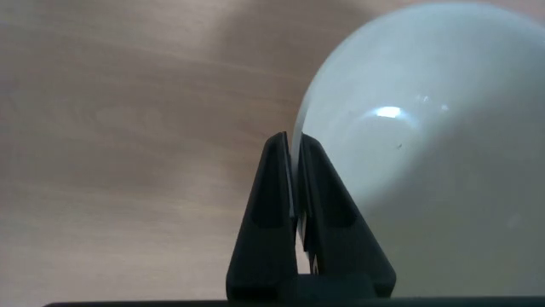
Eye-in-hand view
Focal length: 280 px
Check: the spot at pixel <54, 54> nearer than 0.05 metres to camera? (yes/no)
no
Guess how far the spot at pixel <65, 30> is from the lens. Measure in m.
0.122 metres
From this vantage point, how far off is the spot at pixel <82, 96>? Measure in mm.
131 millimetres
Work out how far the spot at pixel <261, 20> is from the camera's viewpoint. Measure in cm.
14.3 centimetres
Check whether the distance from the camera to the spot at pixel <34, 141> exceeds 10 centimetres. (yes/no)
yes
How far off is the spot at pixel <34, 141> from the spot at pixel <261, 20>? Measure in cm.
12.6 centimetres
